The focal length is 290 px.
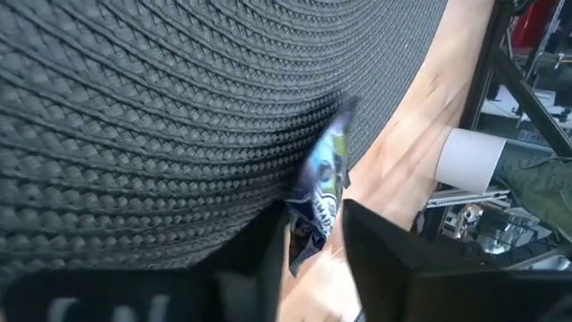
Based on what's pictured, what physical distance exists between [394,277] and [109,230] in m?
0.070

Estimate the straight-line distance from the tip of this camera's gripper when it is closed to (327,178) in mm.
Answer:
15

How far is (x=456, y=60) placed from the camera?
0.334 metres

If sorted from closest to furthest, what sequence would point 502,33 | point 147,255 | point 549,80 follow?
1. point 147,255
2. point 502,33
3. point 549,80

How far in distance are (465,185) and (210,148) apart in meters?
0.477

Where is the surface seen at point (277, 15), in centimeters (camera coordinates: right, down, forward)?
(-0.4, -4.8, 9.3)

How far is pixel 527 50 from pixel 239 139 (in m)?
4.208

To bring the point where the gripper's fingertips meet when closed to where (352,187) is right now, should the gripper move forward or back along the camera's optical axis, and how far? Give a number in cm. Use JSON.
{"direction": "forward", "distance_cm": 8.9}

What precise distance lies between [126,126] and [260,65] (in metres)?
0.046

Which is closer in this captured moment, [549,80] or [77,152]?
[77,152]

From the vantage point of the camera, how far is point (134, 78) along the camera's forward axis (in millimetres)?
65

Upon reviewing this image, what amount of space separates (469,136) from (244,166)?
0.462 metres

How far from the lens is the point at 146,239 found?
8.1 cm

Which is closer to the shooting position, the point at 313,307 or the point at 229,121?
the point at 229,121

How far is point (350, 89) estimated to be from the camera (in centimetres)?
14.9

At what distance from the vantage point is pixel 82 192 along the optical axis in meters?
0.064

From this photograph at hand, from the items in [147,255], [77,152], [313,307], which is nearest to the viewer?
[77,152]

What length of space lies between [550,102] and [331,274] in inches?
158.83

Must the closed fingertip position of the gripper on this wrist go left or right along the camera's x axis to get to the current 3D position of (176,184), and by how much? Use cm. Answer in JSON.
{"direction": "left", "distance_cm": 4.3}

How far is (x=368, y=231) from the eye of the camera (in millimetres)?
79

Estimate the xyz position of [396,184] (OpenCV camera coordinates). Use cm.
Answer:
(11.1, 2.2, 29.6)

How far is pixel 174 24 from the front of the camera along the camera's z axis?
6.9 cm

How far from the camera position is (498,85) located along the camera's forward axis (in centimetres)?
46.1

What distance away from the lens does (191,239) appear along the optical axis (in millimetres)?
95

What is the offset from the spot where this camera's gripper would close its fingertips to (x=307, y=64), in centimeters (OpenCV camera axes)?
(-0.3, -5.8, 0.4)

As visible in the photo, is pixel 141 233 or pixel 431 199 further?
pixel 431 199

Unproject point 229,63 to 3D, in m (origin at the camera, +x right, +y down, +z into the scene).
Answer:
(-0.017, -0.029, 0.085)
